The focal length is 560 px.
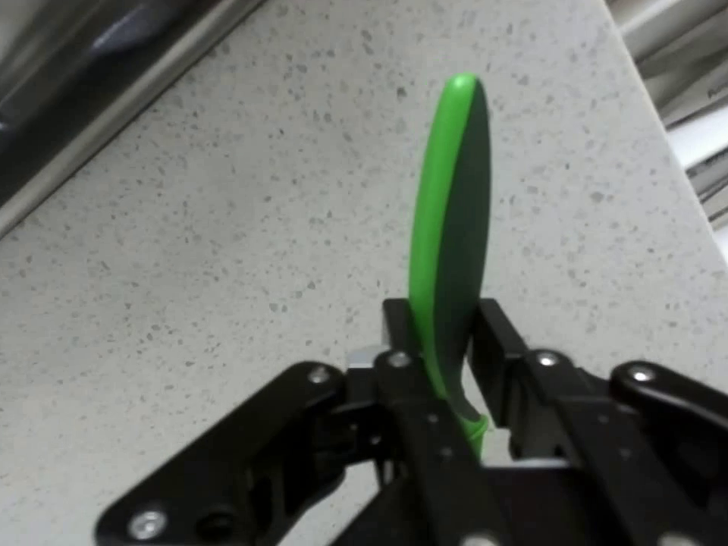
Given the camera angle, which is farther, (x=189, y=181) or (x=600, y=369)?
(x=600, y=369)

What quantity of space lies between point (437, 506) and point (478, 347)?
0.276 feet

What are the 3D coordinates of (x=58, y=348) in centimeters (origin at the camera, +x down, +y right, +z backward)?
(3.6, -14.6, -25.8)

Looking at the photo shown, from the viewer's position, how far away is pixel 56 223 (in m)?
0.223

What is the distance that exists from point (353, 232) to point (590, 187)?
9.3 centimetres

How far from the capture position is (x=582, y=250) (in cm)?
23.5

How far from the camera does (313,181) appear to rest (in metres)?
0.216

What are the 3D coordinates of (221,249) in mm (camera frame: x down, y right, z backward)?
(-10, -60, -231)

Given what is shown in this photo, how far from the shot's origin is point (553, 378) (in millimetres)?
120

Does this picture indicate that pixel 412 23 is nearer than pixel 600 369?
Yes

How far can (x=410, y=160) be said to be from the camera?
8.37 inches

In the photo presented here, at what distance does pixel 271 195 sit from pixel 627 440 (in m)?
0.159

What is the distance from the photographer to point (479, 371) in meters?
0.155

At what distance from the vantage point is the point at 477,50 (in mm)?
193

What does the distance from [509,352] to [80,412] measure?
0.238 m

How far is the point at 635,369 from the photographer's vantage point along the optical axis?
12.3 centimetres

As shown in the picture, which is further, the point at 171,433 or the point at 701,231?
the point at 171,433
